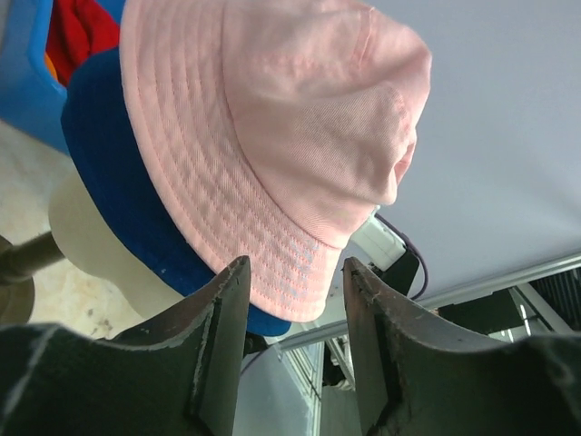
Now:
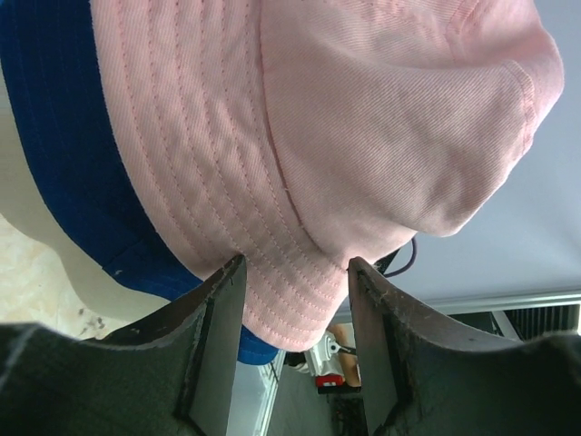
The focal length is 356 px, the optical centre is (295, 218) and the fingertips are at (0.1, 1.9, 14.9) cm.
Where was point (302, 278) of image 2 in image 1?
[299, 259]
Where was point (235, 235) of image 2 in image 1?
[241, 234]
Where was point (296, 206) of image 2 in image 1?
[275, 199]
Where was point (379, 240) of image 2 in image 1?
[340, 211]
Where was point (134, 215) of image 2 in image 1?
[169, 229]
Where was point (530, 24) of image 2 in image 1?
[415, 48]
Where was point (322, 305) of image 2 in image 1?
[317, 277]
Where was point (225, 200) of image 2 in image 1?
[227, 207]
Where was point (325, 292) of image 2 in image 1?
[317, 265]
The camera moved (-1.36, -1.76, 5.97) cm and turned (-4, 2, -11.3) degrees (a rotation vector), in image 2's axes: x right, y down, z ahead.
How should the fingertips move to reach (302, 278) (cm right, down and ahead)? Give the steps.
Match in image 1: (299, 259)
Lens distortion: small
Without the rotation = (299, 259) rotated by (4, -2, 11.3) degrees = (281, 233)
Shift in y = 233 - 278 = -45 px
Pixels from centre = 233 - 218 = 15 px
Depth = (focal length × move down - pixels from centre × move ahead) / shift = (356 × (-1.76) - 15 × 5.97) / (-45) = (-626.56 - 89.55) / (-45) = -716.11 / (-45) = 15.9 cm
Right of the camera = (x - centre x) × depth / focal length = (302 - 295) × 15.9 / 356 = 0.3 cm
Down from the camera = (y - centre y) × depth / focal length = (278 - 218) × 15.9 / 356 = 2.7 cm
From the fingertips = (right, down, depth) - fingertips = (0.3, 2.7, 15.9) - (0.1, 1.9, 14.9) = (0.2, 0.8, 1.0) cm
If I closed now, would that point be between the fingertips? maybe
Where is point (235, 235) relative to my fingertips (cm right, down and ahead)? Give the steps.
Match in image 1: (241, 234)
Lens distortion: small
Without the rotation = (241, 234) rotated by (4, -2, 11.3) degrees = (229, 197)
Shift in y = 197 - 235 = -38 px
Pixels from centre = 197 - 218 = -21 px
Depth = (focal length × move down - pixels from centre × move ahead) / shift = (356 × (-1.76) - (-21) × 5.97) / (-38) = (-626.56 - (-125.37)) / (-38) = -501.19 / (-38) = 13.2 cm
Right of the camera = (x - centre x) × depth / focal length = (235 - 295) × 13.2 / 356 = -2.2 cm
Down from the camera = (y - centre y) × depth / focal length = (235 - 218) × 13.2 / 356 = 0.6 cm
From the fingertips = (right, down, depth) - fingertips = (-2.2, 0.6, 13.2) - (0.1, 1.9, 14.9) = (-2.3, -1.3, -1.7) cm
If I closed now, would that point be between the fingertips? no
